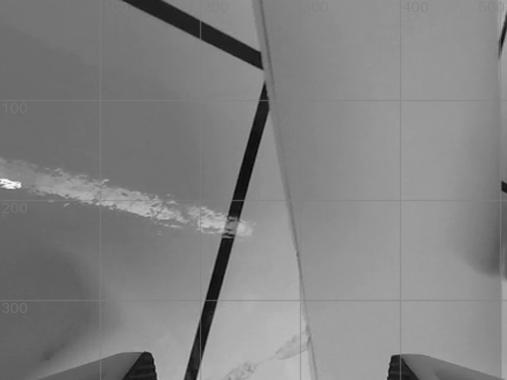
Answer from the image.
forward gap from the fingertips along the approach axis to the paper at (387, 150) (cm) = 7.4
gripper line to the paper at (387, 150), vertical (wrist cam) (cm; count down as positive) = -1.9
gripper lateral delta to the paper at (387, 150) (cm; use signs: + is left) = -3.7
